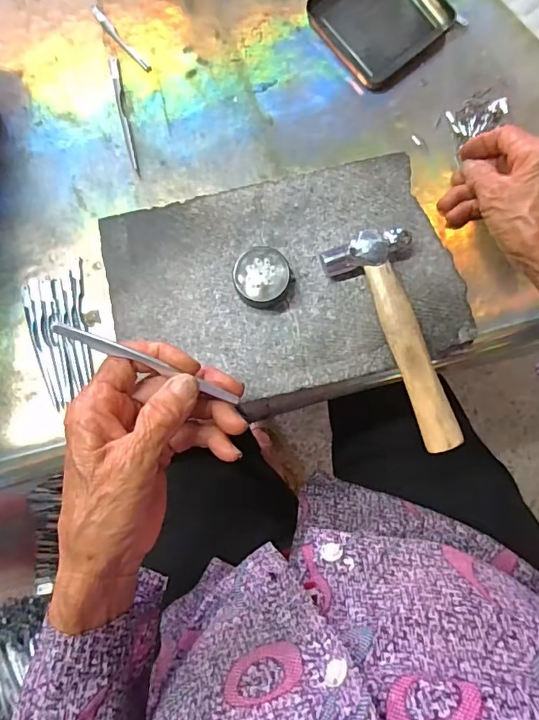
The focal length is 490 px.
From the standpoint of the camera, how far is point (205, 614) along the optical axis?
33.2 cm

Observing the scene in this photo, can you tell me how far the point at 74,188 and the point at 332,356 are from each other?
10.55 inches

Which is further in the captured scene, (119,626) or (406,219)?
(406,219)

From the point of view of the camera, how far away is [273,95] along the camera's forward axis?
1.396 feet

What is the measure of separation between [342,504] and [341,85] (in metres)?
0.36

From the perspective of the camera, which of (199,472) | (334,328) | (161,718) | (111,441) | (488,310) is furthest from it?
(199,472)

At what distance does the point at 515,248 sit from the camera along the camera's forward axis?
13.50 inches

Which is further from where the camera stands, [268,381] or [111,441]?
[268,381]

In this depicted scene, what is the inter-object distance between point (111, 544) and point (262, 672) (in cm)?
10.5

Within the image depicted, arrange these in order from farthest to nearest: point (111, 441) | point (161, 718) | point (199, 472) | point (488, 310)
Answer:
point (199, 472) > point (488, 310) > point (161, 718) > point (111, 441)

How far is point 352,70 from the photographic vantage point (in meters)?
0.43

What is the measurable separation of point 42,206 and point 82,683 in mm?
353

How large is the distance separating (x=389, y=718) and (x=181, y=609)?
21.9 cm

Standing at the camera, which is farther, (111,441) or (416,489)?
(416,489)

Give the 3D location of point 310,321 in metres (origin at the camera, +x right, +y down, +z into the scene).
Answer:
(0.029, -0.027, 0.339)

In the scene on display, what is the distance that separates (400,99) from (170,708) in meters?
0.48

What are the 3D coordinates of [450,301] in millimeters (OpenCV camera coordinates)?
(127, -41, 341)

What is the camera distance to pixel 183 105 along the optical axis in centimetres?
42.2

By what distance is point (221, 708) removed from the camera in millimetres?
242

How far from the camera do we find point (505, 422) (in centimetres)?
93.8

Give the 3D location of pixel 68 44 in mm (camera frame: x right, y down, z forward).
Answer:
(-180, -282, 436)

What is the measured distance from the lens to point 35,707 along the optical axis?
24.2cm

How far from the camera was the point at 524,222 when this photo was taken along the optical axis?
0.33 meters
